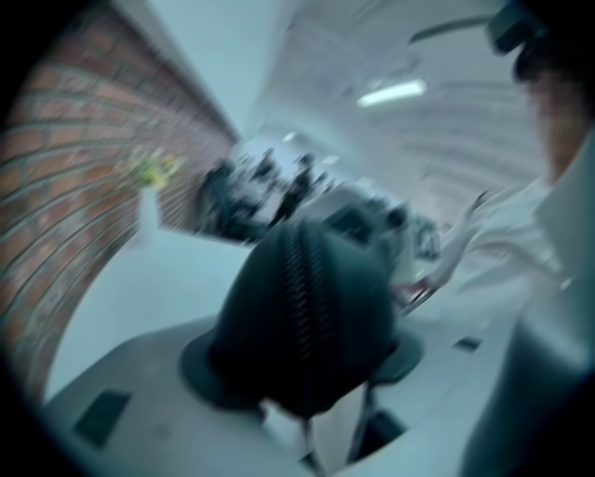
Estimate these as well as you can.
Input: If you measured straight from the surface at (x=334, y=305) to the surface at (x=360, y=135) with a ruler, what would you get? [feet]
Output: 12.8 ft
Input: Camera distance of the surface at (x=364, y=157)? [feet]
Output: 10.1 ft
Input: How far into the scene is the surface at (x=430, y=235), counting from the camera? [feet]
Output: 0.5 ft
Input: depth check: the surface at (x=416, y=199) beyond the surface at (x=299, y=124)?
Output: Yes
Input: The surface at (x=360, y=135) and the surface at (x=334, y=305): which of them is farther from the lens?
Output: The surface at (x=360, y=135)
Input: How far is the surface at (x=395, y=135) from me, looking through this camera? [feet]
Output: 8.8 ft
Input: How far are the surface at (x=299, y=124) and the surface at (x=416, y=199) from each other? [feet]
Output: 13.8 ft
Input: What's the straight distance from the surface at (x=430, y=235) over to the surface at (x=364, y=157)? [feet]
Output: 12.7 ft
